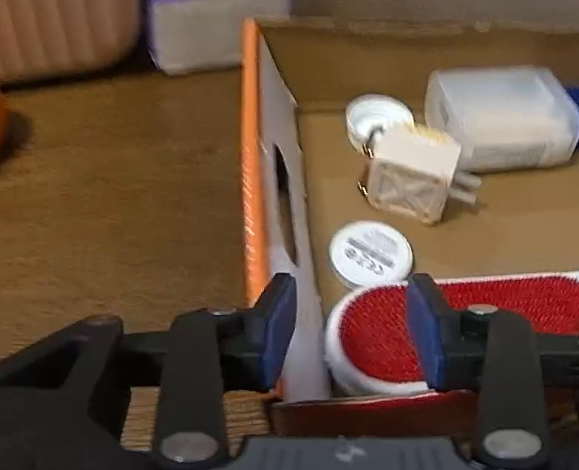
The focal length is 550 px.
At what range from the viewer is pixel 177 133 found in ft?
1.129

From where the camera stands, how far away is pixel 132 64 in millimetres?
390

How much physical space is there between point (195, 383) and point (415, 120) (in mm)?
300

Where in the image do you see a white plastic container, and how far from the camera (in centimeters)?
(504,116), 29.7 centimeters

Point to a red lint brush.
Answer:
(512,301)

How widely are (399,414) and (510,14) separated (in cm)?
42.2

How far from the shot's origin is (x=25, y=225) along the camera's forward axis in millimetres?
294

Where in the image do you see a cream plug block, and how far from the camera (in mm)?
(415, 179), 274 mm

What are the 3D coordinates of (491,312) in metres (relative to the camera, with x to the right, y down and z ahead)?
(0.039, 0.016, 0.104)

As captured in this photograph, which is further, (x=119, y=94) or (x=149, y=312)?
(x=119, y=94)

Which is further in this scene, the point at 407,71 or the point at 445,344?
the point at 407,71

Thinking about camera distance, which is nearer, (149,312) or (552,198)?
(149,312)

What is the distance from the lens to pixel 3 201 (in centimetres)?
30.5

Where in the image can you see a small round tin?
(371,253)

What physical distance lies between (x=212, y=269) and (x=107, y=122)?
0.140m

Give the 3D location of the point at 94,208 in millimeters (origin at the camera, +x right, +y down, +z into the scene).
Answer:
(-112, -13, 304)

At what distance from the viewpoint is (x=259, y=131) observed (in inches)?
9.48

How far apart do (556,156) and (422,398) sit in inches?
8.36

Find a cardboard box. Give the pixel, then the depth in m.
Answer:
(512, 219), 0.298 m

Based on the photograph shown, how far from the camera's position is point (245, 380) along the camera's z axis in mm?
102

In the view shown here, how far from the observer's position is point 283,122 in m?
0.298

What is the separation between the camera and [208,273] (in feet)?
0.915
